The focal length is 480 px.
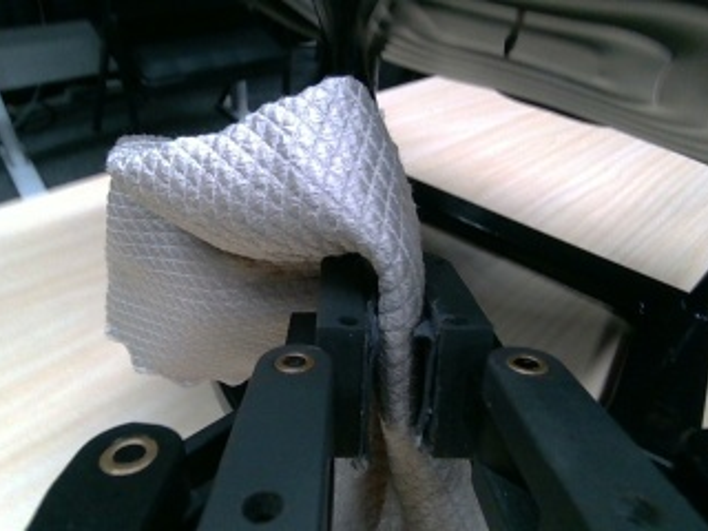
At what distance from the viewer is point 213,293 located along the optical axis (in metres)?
0.124

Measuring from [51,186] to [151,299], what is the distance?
1.478 m

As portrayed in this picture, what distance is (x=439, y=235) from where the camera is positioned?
344mm

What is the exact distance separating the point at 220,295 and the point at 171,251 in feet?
0.054

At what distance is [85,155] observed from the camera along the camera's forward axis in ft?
4.865

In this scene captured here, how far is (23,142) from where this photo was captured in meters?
1.503

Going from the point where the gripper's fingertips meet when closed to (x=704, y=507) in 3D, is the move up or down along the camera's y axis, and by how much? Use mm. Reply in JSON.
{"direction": "down", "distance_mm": 20}

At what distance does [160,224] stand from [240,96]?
177.0 cm

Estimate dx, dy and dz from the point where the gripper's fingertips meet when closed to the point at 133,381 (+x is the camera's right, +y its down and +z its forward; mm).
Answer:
(-115, 50, 119)

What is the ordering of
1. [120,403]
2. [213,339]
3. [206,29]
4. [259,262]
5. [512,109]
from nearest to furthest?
[259,262]
[213,339]
[120,403]
[512,109]
[206,29]

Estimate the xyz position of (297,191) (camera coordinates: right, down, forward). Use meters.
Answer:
(-0.010, -0.014, 0.088)

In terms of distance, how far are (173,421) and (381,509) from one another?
6.19 inches

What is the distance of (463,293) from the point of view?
0.291ft

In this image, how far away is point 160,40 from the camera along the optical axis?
1108mm

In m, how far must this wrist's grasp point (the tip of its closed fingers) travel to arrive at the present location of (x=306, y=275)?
0.020

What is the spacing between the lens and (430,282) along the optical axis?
94mm

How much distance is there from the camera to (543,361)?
72 millimetres

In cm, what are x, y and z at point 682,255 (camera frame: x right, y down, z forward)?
(23.8, -0.7, 35.3)

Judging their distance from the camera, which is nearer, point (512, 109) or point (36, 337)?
point (36, 337)

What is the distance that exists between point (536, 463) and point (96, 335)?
9.92 inches

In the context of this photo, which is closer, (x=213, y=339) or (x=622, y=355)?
(x=213, y=339)

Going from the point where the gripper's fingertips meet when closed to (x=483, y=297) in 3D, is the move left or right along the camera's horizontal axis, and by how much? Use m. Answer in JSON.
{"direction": "right", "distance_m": 0.074}

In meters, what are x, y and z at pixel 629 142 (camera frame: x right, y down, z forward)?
(0.275, -0.123, 0.485)

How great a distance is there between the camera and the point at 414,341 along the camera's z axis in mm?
85

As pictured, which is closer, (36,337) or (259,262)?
(259,262)

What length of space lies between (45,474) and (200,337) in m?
0.122

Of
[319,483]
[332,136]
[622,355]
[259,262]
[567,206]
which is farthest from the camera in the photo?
[567,206]
